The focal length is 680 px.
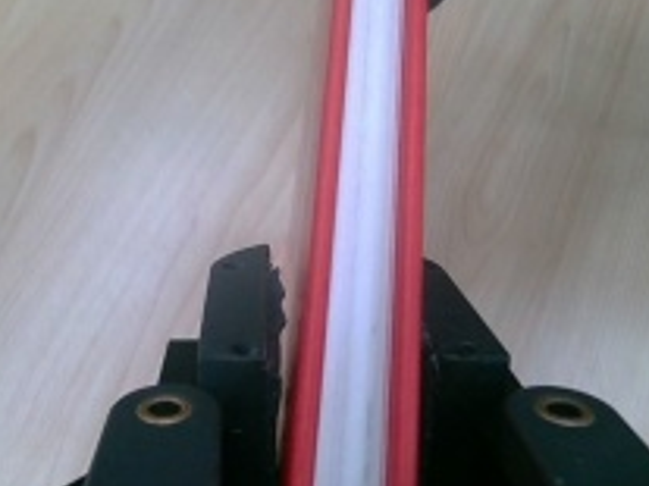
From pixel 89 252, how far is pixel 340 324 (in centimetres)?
26.8

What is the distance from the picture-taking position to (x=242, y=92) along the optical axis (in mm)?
372

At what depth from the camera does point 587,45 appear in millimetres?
443

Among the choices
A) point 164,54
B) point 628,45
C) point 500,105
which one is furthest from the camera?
point 628,45

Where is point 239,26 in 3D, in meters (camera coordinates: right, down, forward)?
(-0.049, -0.121, 0.390)

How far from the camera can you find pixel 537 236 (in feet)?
1.230

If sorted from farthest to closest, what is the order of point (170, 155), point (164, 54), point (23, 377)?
point (164, 54) → point (170, 155) → point (23, 377)

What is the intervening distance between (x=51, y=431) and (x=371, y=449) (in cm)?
24.8

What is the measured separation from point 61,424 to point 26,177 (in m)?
0.123

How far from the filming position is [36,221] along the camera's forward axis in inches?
12.37

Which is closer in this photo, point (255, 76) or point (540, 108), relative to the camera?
point (255, 76)

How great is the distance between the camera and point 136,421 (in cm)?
6.7

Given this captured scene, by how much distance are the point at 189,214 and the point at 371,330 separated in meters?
0.273

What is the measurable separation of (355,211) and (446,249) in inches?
11.37

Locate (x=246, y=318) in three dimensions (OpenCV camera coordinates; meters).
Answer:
(-0.010, 0.009, 0.085)

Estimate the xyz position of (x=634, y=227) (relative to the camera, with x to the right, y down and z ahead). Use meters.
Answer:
(0.168, -0.008, 0.392)

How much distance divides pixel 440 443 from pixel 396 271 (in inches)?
0.82

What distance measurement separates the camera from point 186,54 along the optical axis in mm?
374

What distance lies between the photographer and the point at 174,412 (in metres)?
0.070

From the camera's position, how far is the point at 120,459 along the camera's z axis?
61 millimetres

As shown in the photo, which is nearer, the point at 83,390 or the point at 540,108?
the point at 83,390

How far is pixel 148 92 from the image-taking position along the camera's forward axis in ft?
1.177

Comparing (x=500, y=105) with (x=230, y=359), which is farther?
(x=500, y=105)
